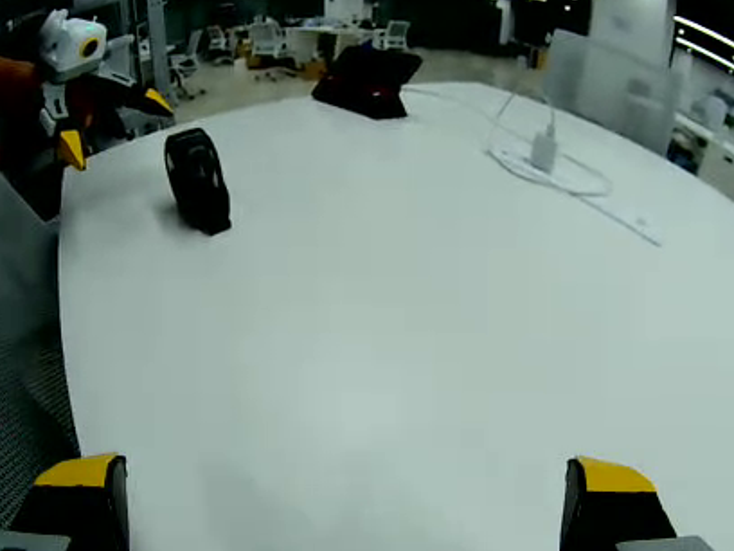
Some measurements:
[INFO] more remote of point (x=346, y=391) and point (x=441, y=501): point (x=346, y=391)
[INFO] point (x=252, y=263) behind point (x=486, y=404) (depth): 89 mm
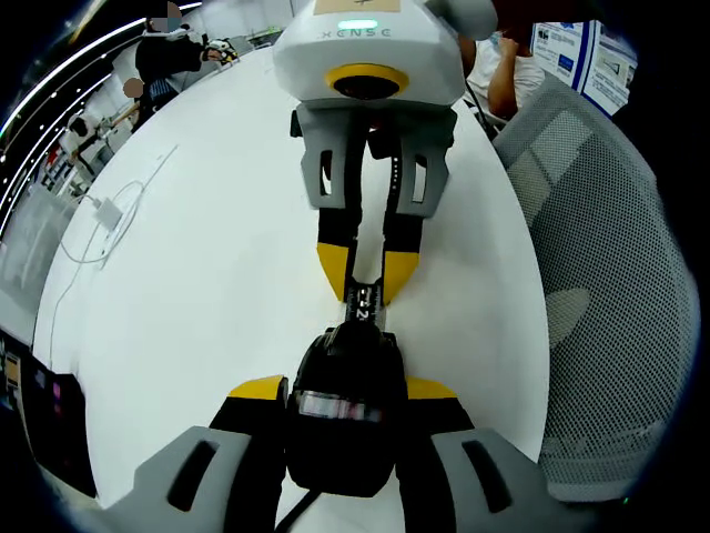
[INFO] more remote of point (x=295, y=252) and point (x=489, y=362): point (x=295, y=252)
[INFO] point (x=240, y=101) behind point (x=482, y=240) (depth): 220 mm
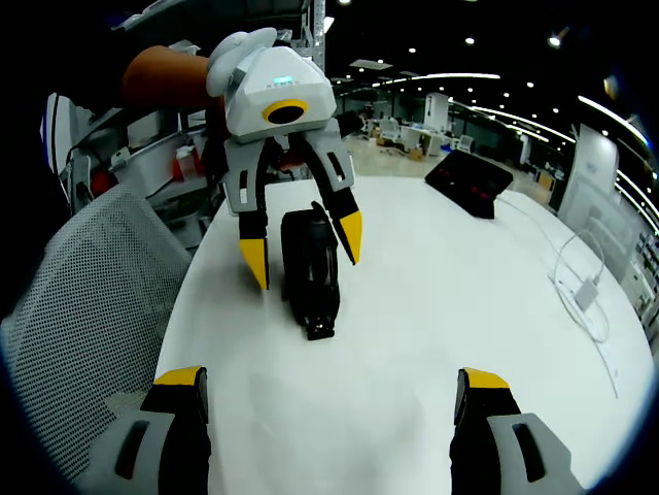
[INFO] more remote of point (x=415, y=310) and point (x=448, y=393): point (x=415, y=310)
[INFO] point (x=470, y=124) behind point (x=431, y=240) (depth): 3466 mm
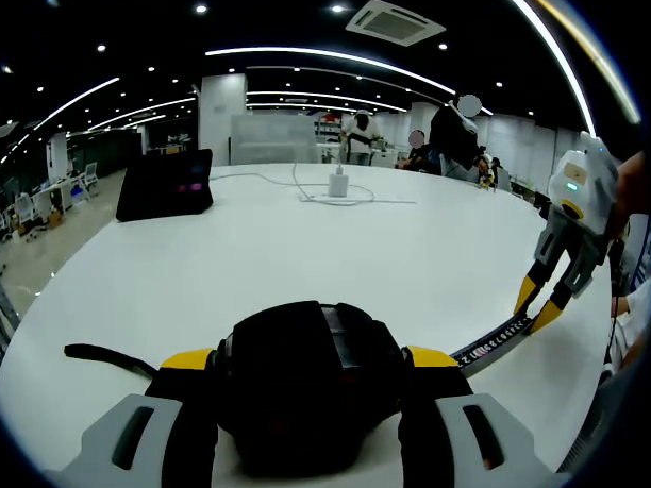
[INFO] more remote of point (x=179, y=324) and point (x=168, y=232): point (x=168, y=232)
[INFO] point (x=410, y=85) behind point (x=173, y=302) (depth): 3840 mm
